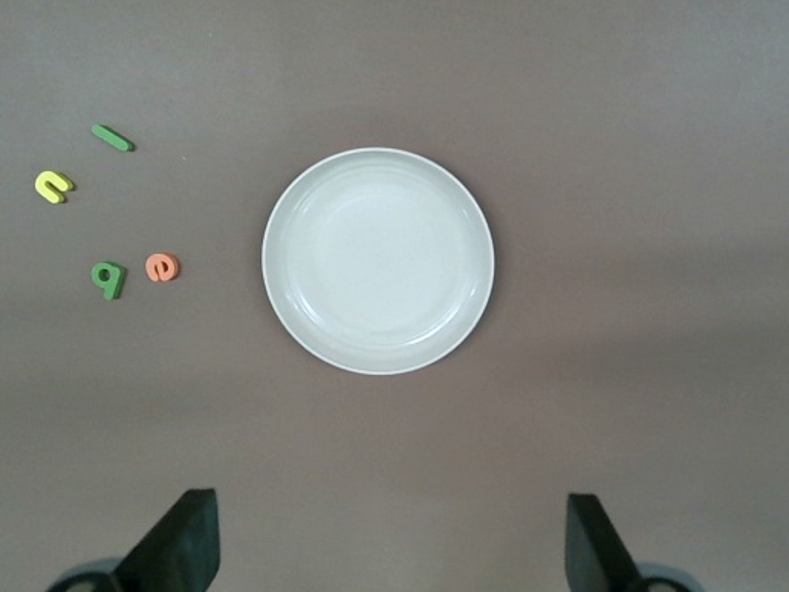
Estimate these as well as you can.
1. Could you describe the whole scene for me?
A pale round plate sits empty near the middle of a plain surface. To its left are four small colorful pieces shaped like letters, two green, one yellow and one orange. Two dark gripper fingers poke in from the bottom edge.
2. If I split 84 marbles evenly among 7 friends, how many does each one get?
Each friend gets 12 marbles.
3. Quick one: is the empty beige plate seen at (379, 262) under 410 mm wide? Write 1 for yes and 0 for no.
1
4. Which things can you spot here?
A plate, four small letter-like pieces, two dark gripper fingers
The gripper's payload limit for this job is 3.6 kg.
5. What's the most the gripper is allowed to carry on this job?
3.6 kg
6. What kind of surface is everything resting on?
Everything rests on a plain, smooth, grayish-brown surface.
